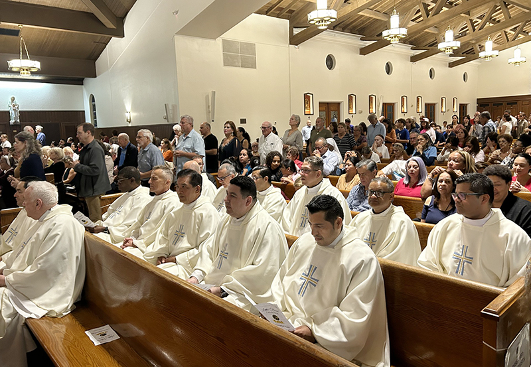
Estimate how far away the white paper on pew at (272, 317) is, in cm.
194.3
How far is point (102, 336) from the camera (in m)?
2.60
